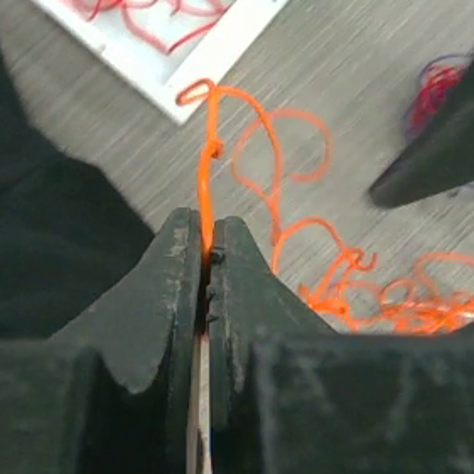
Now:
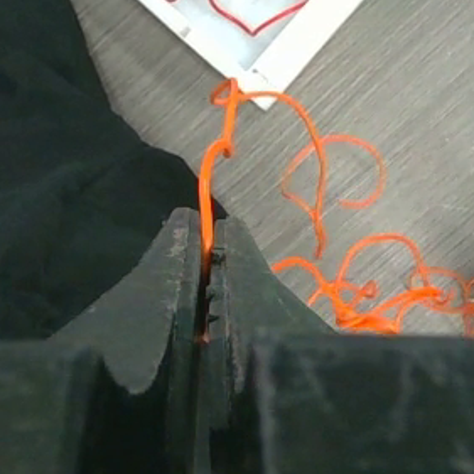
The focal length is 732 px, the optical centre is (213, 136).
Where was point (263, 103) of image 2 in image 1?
[181, 116]
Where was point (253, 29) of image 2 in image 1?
[168, 47]
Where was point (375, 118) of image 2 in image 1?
[286, 131]
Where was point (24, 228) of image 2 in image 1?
out of view
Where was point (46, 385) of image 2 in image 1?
on the gripper
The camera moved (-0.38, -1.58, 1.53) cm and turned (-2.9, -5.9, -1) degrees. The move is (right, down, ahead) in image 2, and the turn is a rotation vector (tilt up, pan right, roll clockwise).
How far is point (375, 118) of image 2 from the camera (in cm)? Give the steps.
In image 1: (286, 131)
Lens distortion: small
Corrected for the turn = (286, 131) rotated by (2.9, 5.9, 1) degrees = (364, 95)
Shift in y = 95 - 118 = -23 px
Pixels from centre = 95 - 136 = -41 px
Depth = (focal length * move down - pixels from centre * move ahead) / shift = (732 * (-1.58) - (-41) * 1.53) / (-23) = (-1156.56 - (-62.73)) / (-23) = -1093.83 / (-23) = 47.6 cm
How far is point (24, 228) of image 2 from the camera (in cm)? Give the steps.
In image 1: out of view, so can't triangulate
Depth: about 23.6 cm
